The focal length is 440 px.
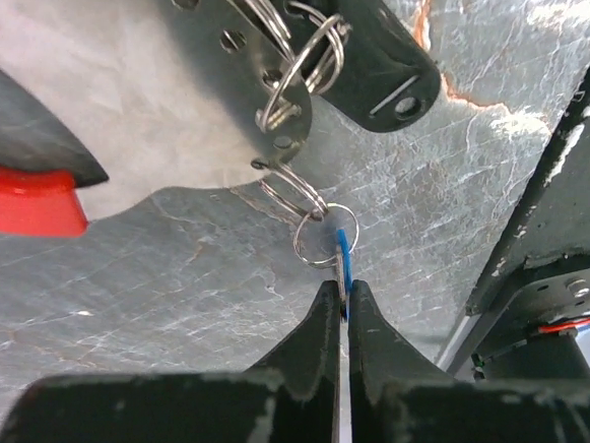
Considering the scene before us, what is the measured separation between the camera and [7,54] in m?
0.082

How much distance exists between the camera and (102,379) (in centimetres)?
3.5

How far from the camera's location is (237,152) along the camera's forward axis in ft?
0.348

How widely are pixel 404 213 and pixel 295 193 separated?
42mm

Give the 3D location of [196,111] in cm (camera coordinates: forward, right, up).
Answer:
(9.5, -2.0, 2.3)

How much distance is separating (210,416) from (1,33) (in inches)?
3.06

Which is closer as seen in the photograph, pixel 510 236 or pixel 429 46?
pixel 429 46

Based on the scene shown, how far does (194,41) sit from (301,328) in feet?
0.204

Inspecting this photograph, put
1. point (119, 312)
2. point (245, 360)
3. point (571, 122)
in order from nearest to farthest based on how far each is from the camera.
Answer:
point (571, 122) < point (119, 312) < point (245, 360)

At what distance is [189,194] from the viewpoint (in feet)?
0.395

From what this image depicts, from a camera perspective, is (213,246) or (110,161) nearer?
(110,161)

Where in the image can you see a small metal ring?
[324,236]

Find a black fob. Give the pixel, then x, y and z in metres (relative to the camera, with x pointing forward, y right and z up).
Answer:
(371, 47), at (0.084, 0.015, 0.034)

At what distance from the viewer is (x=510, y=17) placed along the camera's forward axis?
0.090m

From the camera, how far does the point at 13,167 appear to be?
0.104 m

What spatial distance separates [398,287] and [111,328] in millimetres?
118

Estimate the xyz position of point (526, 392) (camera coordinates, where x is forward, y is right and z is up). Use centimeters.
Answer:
(3.0, 1.7, -1.3)

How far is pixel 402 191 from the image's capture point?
13.5 cm

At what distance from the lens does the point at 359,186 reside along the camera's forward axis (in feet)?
0.424

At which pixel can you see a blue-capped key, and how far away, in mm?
(344, 255), 151 mm
